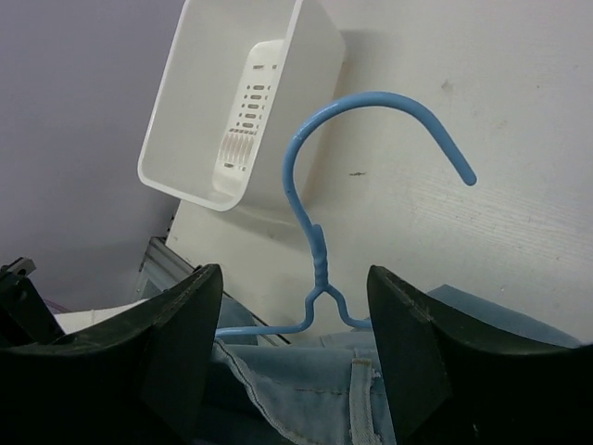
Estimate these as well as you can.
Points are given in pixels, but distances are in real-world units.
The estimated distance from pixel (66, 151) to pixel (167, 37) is 302 mm.
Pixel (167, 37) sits 737 mm from the camera.
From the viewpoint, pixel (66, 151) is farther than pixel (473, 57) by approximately 185 mm.
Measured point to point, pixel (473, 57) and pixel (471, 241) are 249 mm apart.
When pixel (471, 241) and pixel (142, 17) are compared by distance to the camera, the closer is pixel (471, 241).
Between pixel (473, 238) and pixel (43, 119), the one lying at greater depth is pixel (43, 119).
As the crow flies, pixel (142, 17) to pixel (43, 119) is 265 mm.
